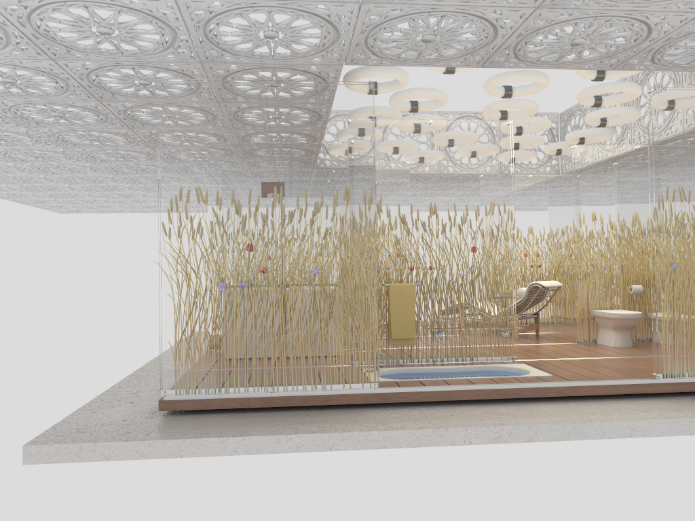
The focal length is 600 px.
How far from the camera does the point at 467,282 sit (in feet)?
21.2

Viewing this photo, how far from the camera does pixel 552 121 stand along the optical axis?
11.9 metres

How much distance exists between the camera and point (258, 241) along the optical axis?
16.4 ft

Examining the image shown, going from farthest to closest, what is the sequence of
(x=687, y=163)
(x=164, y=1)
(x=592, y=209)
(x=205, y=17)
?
(x=592, y=209) → (x=687, y=163) → (x=205, y=17) → (x=164, y=1)

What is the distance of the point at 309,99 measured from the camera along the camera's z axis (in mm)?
5058

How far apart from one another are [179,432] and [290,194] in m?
2.06

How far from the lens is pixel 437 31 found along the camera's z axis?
4.51m

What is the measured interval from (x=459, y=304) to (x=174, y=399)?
3094mm

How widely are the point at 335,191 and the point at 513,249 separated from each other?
7.95ft

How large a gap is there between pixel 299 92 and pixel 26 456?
3.43 metres

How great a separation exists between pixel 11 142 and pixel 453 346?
645 cm

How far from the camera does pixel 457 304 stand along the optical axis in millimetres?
6438

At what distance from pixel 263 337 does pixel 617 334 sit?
15.7 ft

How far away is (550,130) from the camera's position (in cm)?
1186

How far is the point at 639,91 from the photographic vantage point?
6947 mm

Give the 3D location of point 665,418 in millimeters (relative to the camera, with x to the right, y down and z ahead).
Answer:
(2455, 1218, 4647)

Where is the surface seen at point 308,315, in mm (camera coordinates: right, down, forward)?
(-326, 462, 5030)

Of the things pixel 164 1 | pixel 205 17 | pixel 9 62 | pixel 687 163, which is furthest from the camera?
pixel 687 163

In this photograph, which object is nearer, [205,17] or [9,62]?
[205,17]

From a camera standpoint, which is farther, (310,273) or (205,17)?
(310,273)

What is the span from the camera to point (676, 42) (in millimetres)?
4798

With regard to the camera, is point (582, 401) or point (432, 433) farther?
point (582, 401)

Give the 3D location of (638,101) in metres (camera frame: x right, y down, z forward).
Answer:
(4.45, -2.43, 9.20)
